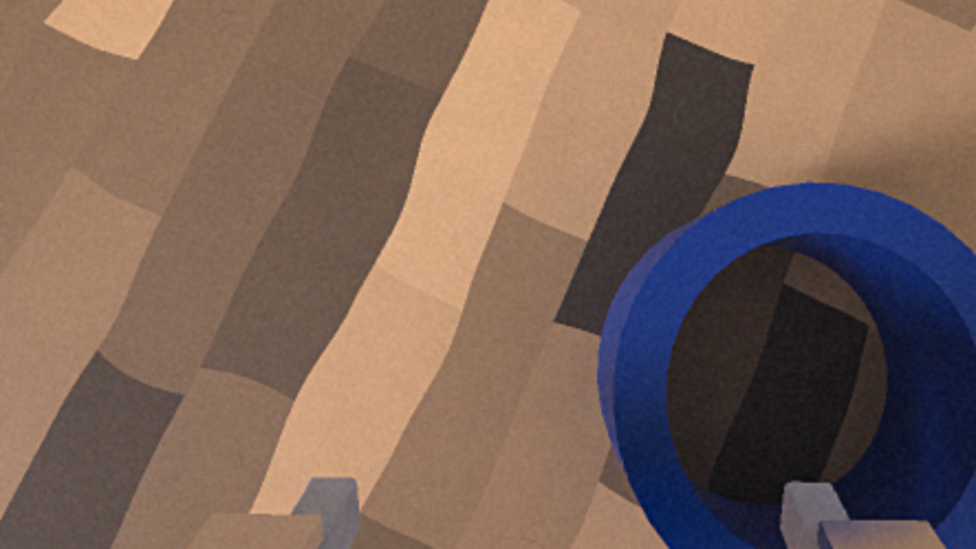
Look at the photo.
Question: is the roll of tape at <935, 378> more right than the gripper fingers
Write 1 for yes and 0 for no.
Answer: 1

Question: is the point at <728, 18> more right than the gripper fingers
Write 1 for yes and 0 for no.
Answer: 1

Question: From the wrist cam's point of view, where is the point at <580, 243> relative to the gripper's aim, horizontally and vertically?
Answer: The planar move that aligns the end effector with the point at <580, 243> is 0.2 centimetres to the right and 3.4 centimetres up.

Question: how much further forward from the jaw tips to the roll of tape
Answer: The axial distance from the jaws to the roll of tape is 3.8 centimetres.

